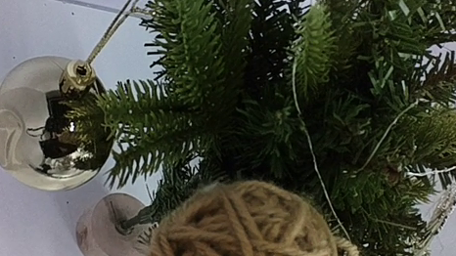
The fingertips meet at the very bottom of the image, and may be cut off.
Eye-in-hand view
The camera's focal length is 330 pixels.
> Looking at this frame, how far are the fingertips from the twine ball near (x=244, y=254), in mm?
It measures 30 mm.
